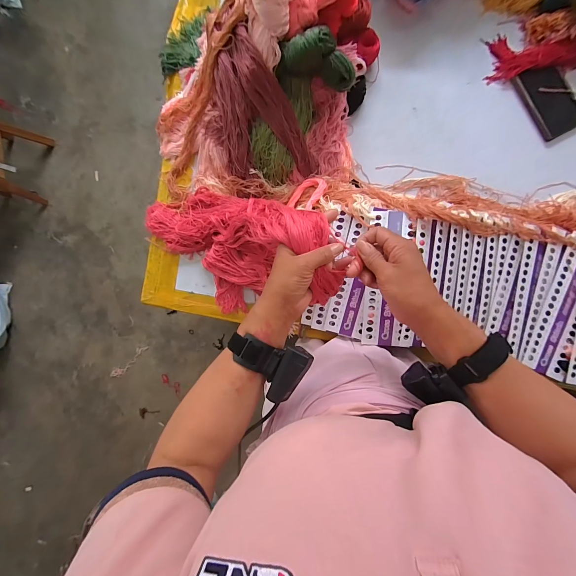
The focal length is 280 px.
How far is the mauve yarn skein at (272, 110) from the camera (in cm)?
52.4
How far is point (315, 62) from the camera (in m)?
0.440
